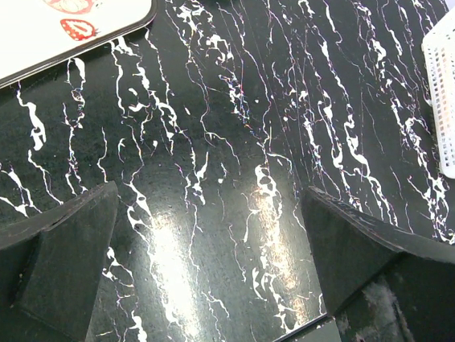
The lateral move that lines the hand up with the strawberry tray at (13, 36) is 21.7 cm left.
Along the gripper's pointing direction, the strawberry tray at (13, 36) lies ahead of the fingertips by 22.8 cm.
